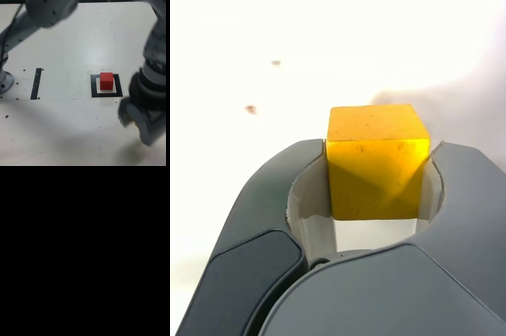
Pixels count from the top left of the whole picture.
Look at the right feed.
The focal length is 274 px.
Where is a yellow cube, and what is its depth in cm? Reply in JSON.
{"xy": [376, 159], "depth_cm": 10.1}
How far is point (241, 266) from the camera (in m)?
0.07
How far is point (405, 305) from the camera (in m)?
0.05
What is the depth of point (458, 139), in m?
0.20
